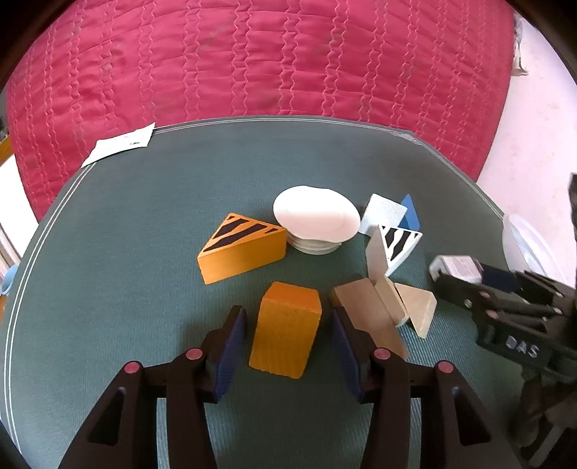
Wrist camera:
Measured from the camera, the orange wooden block @ 243,245 is 5.0 inches away.
The real-world width of the orange wooden block @ 243,245 is close to 2.1 inches.
The distance between the lens and the white paper slip @ 137,139 is 11.6 inches.
